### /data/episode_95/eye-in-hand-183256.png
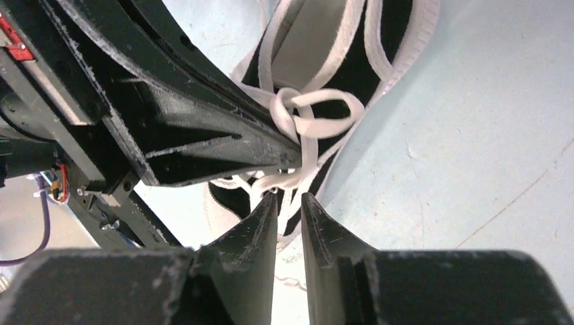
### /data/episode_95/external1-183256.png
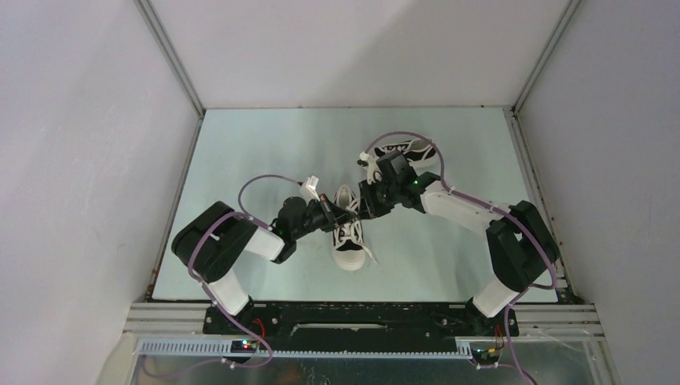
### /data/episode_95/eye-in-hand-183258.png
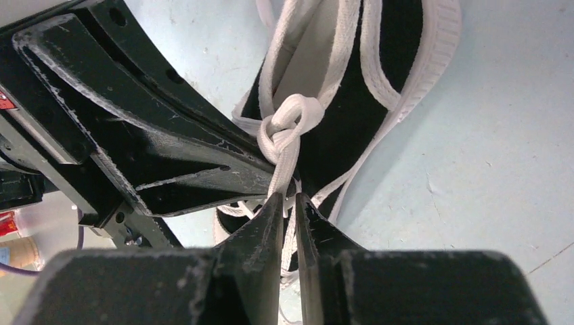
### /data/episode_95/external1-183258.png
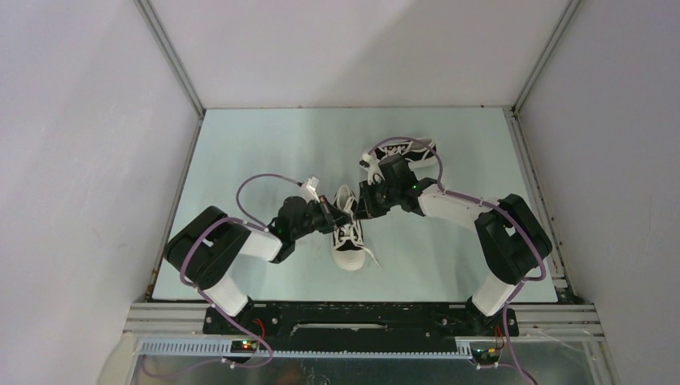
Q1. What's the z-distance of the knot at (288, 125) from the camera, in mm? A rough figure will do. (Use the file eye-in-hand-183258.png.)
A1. 130 millimetres.

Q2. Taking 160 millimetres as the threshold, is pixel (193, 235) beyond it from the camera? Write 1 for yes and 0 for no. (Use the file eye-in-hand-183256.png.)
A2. 1

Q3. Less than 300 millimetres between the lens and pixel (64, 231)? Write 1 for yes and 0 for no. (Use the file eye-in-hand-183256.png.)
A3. 0

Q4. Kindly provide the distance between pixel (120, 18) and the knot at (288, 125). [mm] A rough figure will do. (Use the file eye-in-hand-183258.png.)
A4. 88 millimetres.

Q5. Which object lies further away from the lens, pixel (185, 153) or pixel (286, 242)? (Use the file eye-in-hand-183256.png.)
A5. Pixel (286, 242).

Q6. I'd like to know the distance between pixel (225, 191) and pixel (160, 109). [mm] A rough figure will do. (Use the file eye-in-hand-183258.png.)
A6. 54 millimetres.

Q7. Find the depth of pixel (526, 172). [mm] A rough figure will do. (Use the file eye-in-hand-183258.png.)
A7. 146 millimetres.

